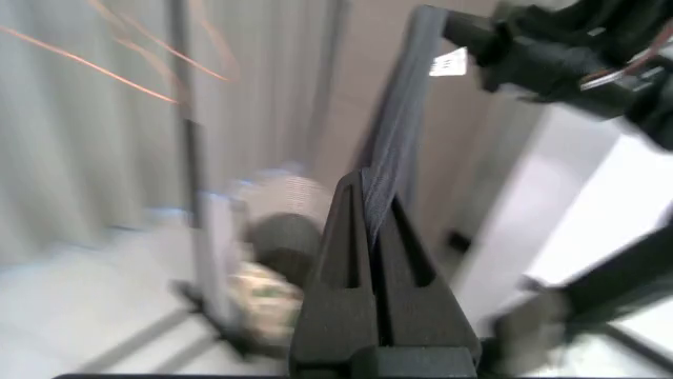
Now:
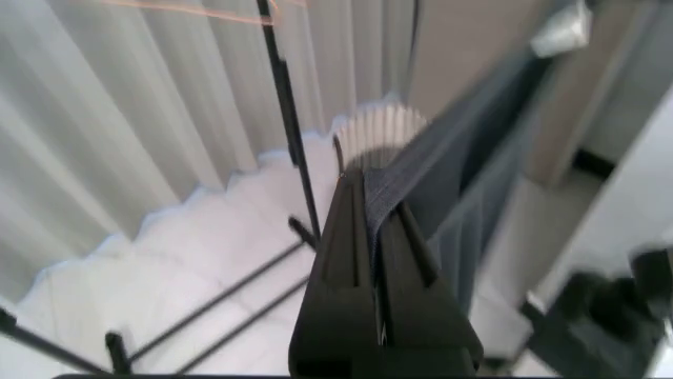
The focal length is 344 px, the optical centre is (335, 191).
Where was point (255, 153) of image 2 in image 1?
[143, 209]
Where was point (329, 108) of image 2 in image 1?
[231, 171]
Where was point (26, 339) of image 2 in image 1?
out of view
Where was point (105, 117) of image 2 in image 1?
out of view
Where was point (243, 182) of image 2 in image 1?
[124, 240]
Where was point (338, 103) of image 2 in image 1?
[240, 167]
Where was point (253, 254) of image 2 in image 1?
[126, 324]
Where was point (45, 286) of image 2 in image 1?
out of view
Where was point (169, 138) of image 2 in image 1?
[37, 184]
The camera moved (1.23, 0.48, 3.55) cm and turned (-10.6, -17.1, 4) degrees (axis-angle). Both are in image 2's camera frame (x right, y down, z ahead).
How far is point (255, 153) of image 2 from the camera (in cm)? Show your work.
In image 1: (143, 209)
Lens distortion: small
With the camera's turn undone = (143, 209) rotated by (10.6, 17.1, -4) degrees = (260, 155)
Disparity in x = 260 - 255 = 5 px, too small to triangulate
Estimated depth: about 157.2 cm
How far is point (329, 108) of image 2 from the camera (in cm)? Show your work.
In image 1: (231, 171)
Lens distortion: small
With the camera's turn undone = (231, 171) rotated by (10.6, 17.1, -4) degrees = (332, 111)
Disparity in x = 332 - 329 = 3 px, too small to triangulate
Estimated depth: about 172.2 cm
